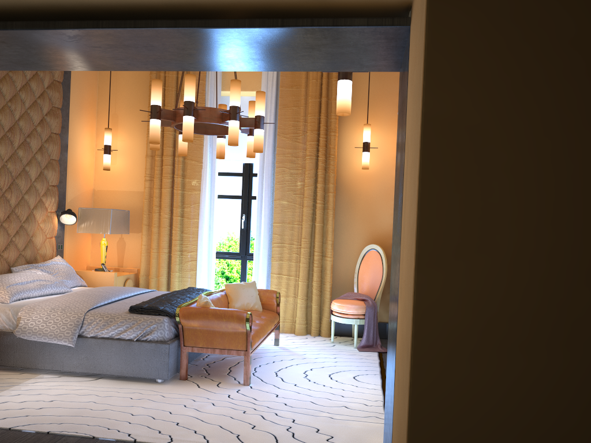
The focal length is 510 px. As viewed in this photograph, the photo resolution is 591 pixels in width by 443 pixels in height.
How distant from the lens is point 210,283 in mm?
6439

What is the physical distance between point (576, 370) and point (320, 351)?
4.07 m

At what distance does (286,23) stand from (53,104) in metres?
4.49

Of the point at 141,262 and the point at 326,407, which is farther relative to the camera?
the point at 141,262

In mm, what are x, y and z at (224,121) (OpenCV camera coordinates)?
(-600, -933, 4304)

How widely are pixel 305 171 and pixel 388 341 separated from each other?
3927mm

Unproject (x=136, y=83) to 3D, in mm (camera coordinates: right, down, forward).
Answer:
(-2069, -1939, 6659)

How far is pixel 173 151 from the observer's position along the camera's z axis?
253 inches

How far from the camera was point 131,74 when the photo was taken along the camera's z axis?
6.67 meters

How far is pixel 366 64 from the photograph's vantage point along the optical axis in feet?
8.26

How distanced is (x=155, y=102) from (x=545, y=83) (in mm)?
3429

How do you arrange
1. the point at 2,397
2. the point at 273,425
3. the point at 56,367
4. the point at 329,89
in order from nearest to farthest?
1. the point at 273,425
2. the point at 2,397
3. the point at 56,367
4. the point at 329,89

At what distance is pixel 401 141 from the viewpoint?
87.5 inches

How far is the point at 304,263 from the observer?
6140 mm

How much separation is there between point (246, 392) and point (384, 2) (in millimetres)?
2964

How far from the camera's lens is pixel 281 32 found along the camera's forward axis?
7.07ft

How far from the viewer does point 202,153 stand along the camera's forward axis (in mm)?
6386

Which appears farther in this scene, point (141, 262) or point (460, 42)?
point (141, 262)

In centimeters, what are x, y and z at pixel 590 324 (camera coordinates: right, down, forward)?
(83, 26, 143)

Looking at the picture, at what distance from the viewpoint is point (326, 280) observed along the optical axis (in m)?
6.15

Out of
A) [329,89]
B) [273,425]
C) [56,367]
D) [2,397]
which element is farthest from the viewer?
[329,89]

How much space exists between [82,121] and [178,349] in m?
3.63

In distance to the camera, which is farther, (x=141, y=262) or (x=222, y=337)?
(x=141, y=262)
